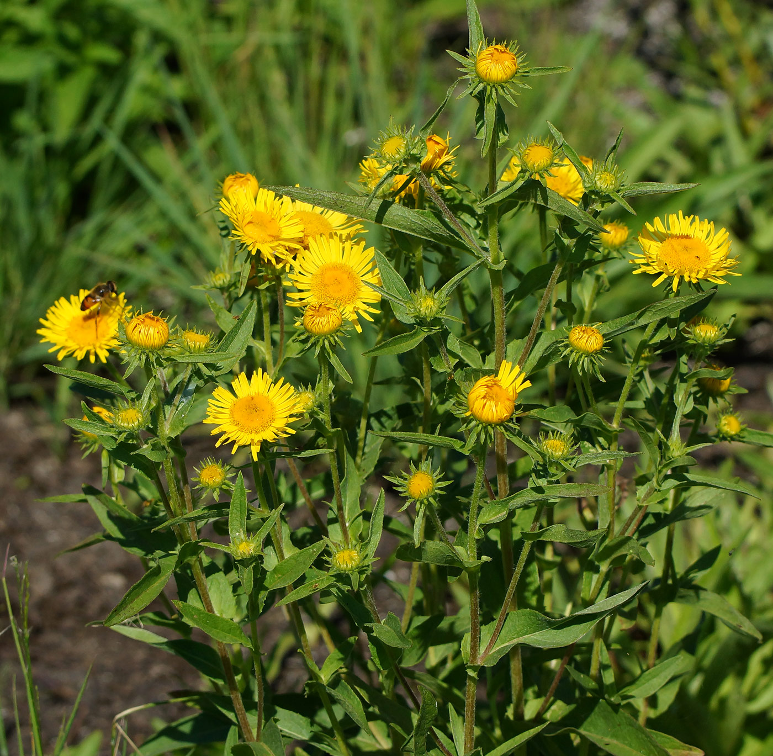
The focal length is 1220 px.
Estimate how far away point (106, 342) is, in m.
0.472
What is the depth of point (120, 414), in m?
0.425
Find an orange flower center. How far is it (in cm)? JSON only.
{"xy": [684, 255], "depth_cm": 43.3}
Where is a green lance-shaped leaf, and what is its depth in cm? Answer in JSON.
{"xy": [380, 214], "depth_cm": 41.8}
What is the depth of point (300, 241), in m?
0.460
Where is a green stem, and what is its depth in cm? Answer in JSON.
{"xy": [474, 613], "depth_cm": 42.8}
